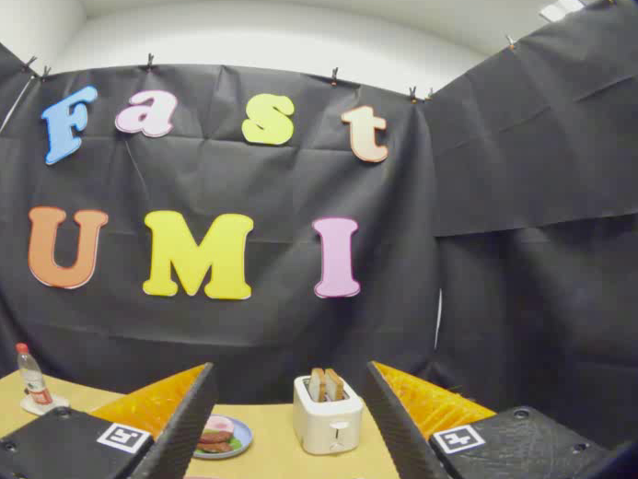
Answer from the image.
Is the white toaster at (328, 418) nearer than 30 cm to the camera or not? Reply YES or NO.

NO.

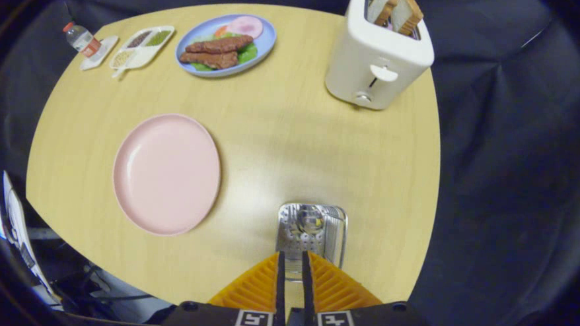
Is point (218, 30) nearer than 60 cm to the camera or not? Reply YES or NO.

YES.

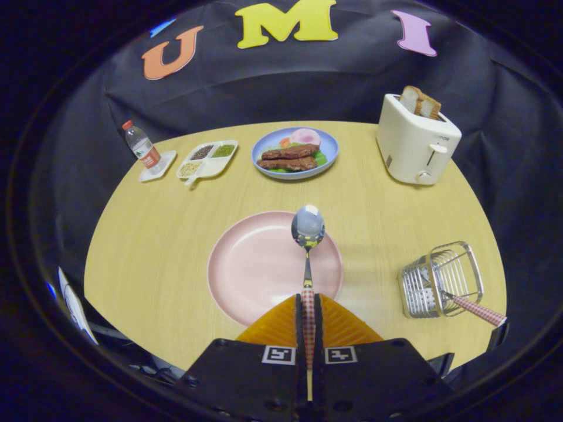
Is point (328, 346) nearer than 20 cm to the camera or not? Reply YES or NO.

YES.

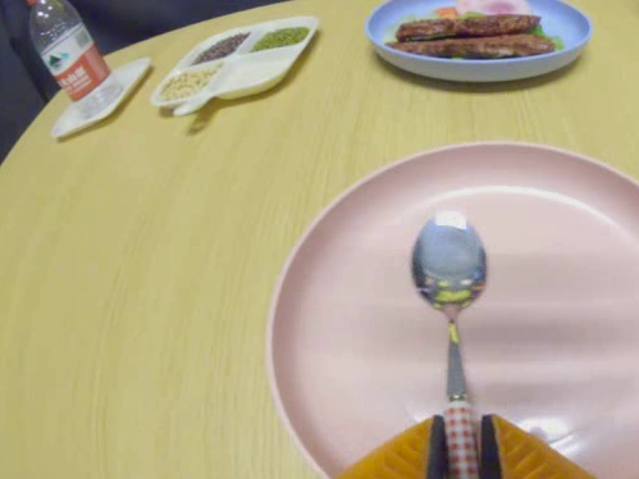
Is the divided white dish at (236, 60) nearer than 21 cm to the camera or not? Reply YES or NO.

NO.

